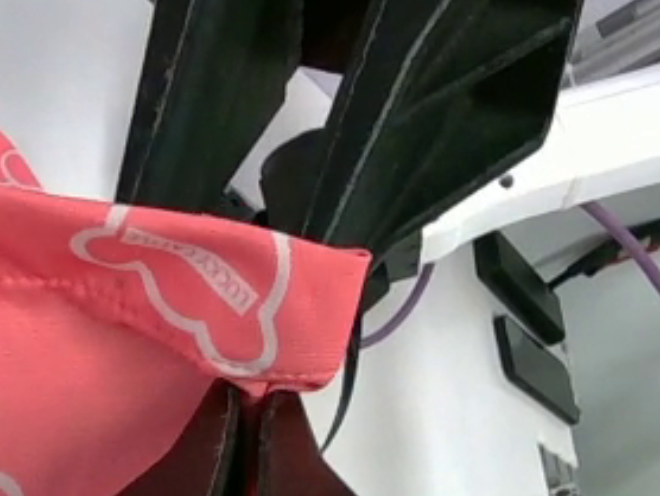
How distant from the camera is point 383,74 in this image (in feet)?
0.441

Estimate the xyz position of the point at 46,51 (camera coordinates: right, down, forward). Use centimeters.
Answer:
(-16.5, -11.5, 53.9)

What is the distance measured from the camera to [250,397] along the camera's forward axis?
0.431 feet

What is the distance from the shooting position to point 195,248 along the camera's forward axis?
0.125 metres

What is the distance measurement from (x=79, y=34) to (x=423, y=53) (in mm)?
480

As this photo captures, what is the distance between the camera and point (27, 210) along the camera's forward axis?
0.126m

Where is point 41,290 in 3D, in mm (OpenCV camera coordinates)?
(-42, 6, 135)

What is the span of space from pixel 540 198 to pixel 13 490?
366 millimetres

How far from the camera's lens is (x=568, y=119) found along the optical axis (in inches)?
17.91

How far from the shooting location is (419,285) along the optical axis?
687mm

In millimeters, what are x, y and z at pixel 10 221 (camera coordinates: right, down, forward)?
(-45, -4, 128)

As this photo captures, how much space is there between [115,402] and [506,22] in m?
0.087

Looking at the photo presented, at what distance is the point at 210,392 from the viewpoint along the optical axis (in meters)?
0.133

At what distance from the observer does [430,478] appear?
0.688 metres

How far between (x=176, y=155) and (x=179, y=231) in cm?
2.4

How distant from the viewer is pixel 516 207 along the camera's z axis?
465 millimetres
